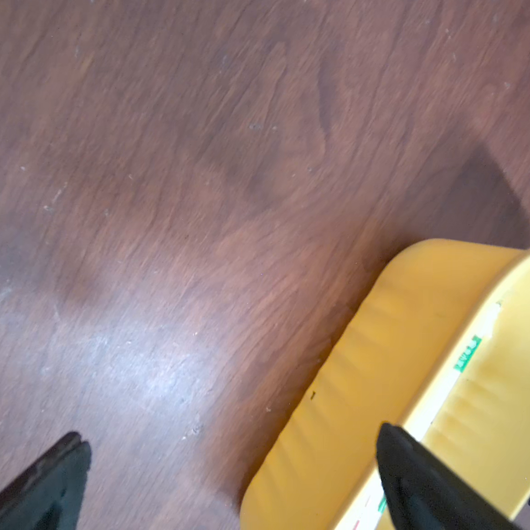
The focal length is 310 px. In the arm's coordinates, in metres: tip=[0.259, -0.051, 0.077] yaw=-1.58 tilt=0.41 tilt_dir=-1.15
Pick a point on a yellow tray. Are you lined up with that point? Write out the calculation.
Yellow tray: at (496, 419)
Where the gripper would land: (192, 331)
Gap right in the picture ~ 0.221 m
Gap up in the picture ~ -0.099 m
Picture right, in the arm's axes = (cos(yaw), sin(yaw)) = (cos(-1.58), sin(-1.58)) = (-0.009, -1.000)
Picture up, in the arm's axes = (-sin(yaw), cos(yaw)) = (1.000, -0.009)
Move = gap right * picture right + gap up * picture up = 0.221 * (-0.009, -1.000) + (-0.099) * (1.000, -0.009) = (-0.101, -0.220) m
Goal = tip + move = (0.259, -0.051) + (-0.101, -0.220) = (0.158, -0.271) m
Length of the move = sqrt((-0.101)**2 + (-0.220)**2) = 0.242 m
Lined up (within 0.02 m)? 0.242 >= 0.02, so no
